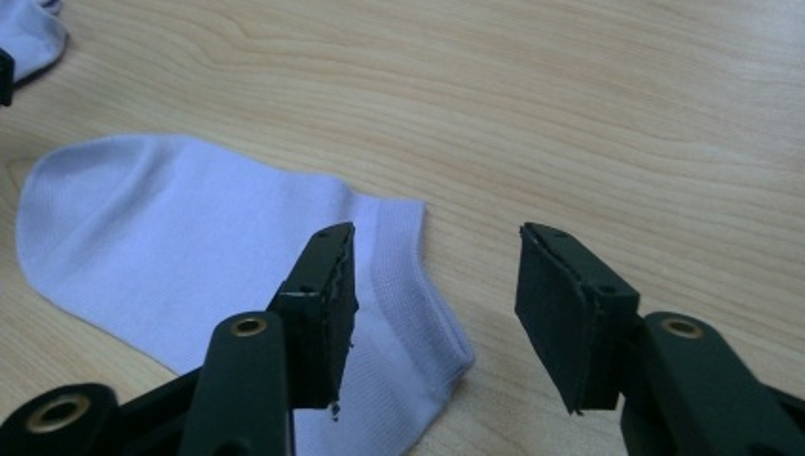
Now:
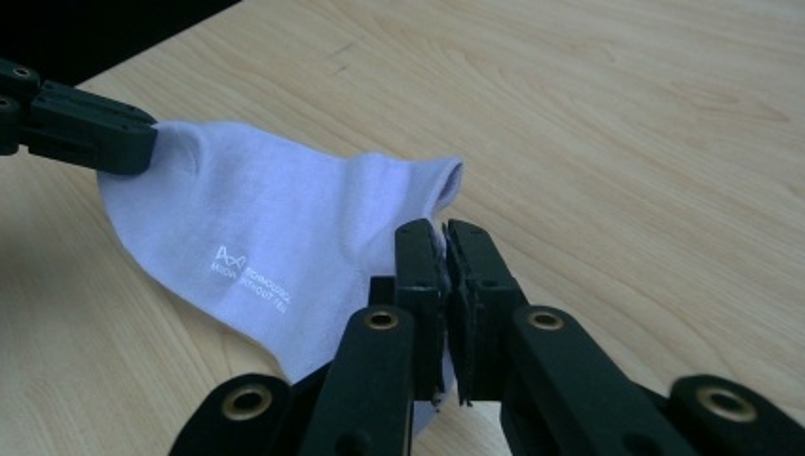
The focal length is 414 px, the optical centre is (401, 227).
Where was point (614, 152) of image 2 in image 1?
out of view
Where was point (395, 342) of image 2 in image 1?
on the gripper
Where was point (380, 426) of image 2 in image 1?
on the gripper
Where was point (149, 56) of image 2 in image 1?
out of view
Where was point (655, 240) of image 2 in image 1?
out of view
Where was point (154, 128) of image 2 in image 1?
moved
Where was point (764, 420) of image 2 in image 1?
on the gripper
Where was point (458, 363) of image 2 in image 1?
on the gripper
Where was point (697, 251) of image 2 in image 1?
out of view
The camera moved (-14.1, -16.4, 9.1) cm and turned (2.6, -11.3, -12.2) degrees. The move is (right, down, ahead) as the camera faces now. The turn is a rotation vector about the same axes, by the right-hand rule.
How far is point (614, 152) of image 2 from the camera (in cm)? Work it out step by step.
In image 1: out of view, so can't triangulate
Depth: about 22.3 cm
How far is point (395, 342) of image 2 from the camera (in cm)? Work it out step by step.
In image 1: it moves with the camera, so can't triangulate
Depth: about 6.5 cm
